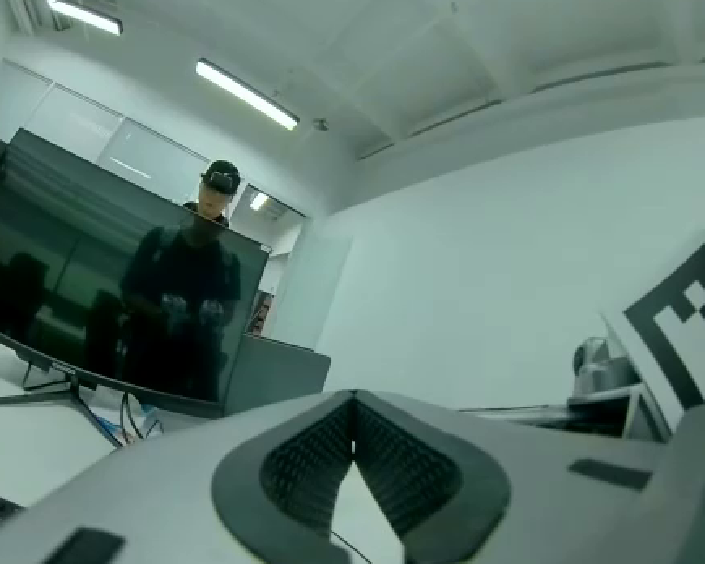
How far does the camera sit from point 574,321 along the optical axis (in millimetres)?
868

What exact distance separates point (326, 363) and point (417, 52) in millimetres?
2644

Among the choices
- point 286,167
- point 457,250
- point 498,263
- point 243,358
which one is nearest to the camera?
point 243,358

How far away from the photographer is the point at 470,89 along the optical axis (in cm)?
188.6

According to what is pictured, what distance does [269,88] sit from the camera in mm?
2519

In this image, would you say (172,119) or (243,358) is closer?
(243,358)

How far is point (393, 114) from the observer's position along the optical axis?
254.2 centimetres

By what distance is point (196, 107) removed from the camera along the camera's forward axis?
2183mm

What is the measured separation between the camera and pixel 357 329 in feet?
6.46

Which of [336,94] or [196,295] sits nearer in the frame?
[196,295]

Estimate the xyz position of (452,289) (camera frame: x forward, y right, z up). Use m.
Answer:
(1.439, 0.617, -0.048)

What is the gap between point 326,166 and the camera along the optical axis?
10.542 feet

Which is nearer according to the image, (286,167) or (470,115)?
(470,115)

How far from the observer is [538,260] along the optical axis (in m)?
1.08

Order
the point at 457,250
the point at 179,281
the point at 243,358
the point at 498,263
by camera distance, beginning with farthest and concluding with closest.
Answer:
1. the point at 457,250
2. the point at 498,263
3. the point at 243,358
4. the point at 179,281

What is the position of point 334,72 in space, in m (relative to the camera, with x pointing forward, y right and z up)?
(2.123, -0.196, 2.258)

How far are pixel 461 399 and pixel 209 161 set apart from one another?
3184mm

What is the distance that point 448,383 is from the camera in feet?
4.10

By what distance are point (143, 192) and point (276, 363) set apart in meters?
0.50

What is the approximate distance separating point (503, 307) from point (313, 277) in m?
2.12

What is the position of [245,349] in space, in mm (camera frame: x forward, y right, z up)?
(570, -265, -168)

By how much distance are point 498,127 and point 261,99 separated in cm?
222.0

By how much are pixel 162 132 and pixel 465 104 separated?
3275mm
